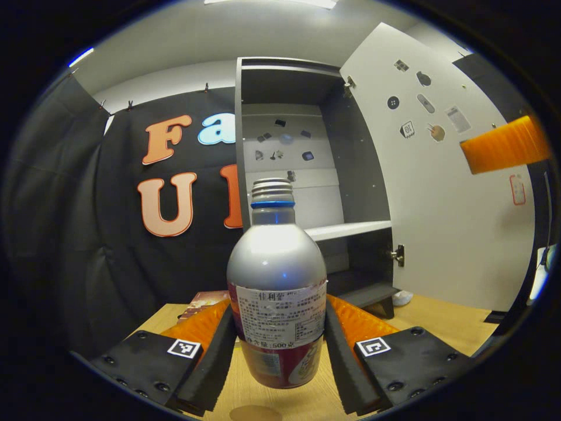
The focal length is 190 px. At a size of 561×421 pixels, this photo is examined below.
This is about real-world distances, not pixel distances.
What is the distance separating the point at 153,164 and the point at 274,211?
0.940 meters

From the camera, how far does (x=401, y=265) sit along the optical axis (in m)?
0.357

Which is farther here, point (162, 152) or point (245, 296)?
point (162, 152)

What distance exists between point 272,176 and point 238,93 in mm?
357

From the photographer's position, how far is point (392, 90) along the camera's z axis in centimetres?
29.1

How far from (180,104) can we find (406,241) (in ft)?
4.181

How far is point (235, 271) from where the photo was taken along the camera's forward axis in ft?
0.329

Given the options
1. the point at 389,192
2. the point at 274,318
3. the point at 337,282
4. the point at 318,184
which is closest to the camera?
the point at 274,318

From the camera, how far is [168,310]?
1.934ft

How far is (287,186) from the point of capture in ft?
0.371

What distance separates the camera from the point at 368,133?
1.491ft

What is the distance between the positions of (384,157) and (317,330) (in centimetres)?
45.9

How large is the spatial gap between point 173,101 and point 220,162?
24.65 inches

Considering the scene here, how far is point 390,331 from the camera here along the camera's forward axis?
0.072 meters

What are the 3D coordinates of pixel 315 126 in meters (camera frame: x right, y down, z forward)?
(0.153, -0.411, 0.724)

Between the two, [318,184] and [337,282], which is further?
[318,184]

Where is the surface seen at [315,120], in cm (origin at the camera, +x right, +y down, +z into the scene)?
(15.7, -44.9, 72.7)

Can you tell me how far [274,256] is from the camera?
0.096 meters

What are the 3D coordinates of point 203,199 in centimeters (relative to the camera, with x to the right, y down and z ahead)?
(-33.9, -5.8, 77.6)

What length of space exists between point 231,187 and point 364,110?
0.626 m

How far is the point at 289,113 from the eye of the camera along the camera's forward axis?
2.342ft

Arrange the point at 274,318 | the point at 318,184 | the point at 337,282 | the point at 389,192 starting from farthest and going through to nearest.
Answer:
1. the point at 318,184
2. the point at 337,282
3. the point at 389,192
4. the point at 274,318

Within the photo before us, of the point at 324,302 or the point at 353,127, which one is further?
the point at 353,127
